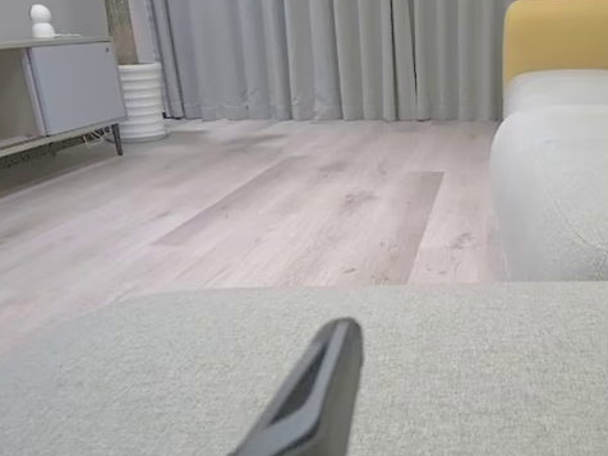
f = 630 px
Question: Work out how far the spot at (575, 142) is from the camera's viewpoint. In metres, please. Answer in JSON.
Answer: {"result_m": 1.006}

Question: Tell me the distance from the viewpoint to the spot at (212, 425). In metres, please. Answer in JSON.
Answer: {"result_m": 0.319}

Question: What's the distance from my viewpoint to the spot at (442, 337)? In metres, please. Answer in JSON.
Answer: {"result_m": 0.369}

